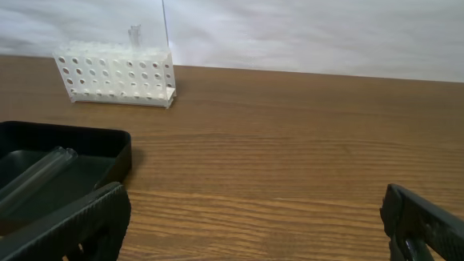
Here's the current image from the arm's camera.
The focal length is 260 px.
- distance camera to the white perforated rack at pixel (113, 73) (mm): 439
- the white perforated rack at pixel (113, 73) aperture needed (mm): 101
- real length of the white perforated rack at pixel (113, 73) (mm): 189
